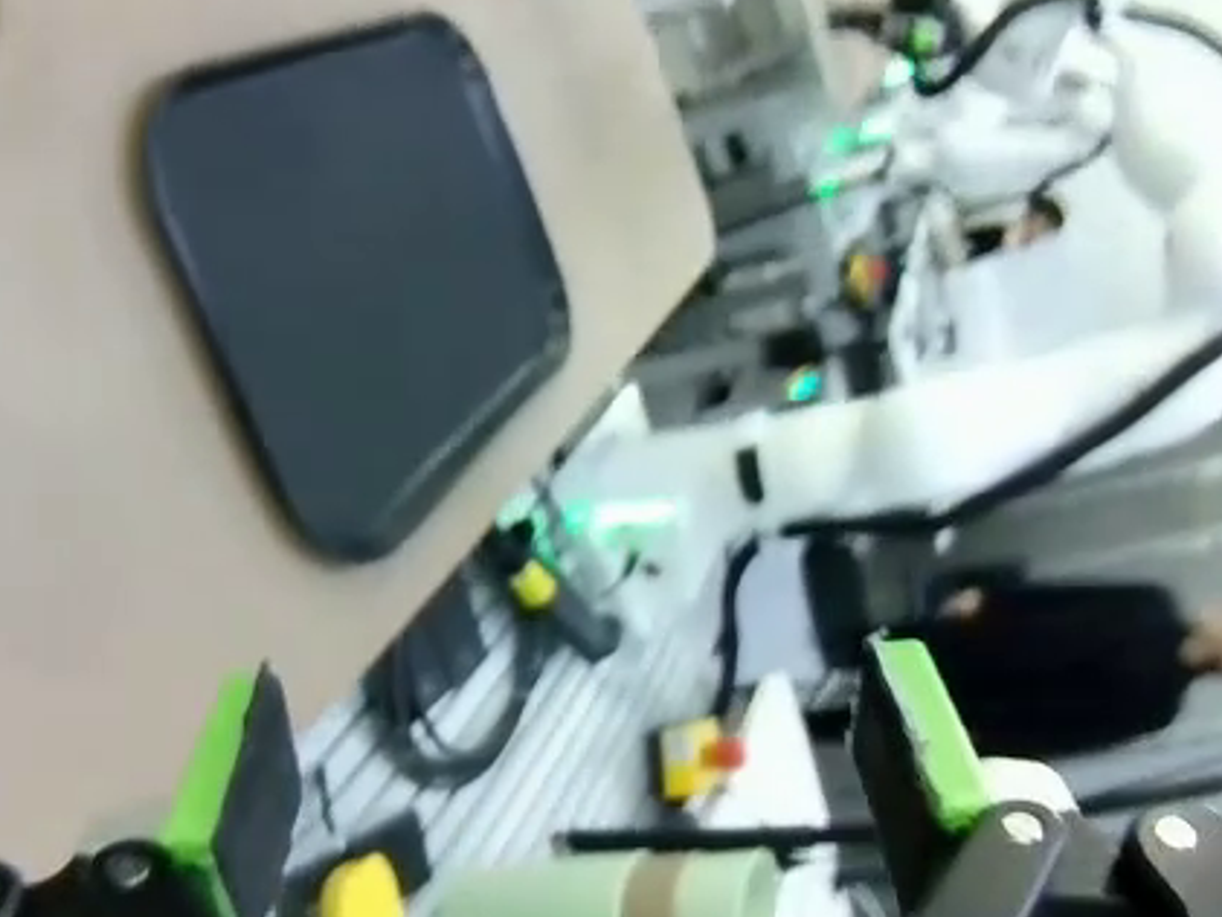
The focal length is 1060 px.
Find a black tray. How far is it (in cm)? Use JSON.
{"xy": [338, 190], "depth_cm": 58.4}
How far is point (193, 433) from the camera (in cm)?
46.2
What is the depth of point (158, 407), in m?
0.449
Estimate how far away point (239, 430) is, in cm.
48.9
